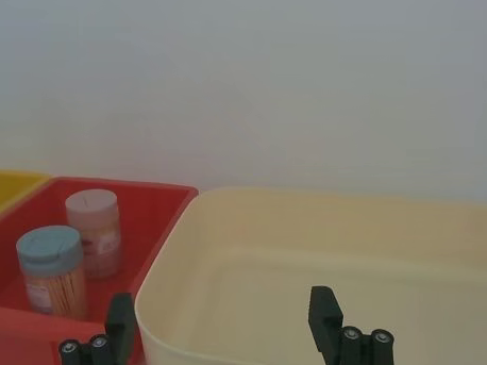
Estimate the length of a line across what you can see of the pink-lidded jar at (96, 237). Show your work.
True span ~ 8.9 cm
Endpoints: (89, 189), (102, 277)
Span in the image = sqrt((102 - 89)**2 + (277 - 189)**2) = 89 px
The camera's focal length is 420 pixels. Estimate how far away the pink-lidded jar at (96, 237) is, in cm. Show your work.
Distance = focal length * true span / span in the image = 420 * 8.9 / 89 = 42.0 cm
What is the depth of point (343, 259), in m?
0.454
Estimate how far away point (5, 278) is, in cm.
41.2
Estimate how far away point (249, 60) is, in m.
0.480
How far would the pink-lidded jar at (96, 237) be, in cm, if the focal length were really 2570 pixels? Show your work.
Distance = focal length * true span / span in the image = 2570 * 8.9 / 89 = 257.0 cm
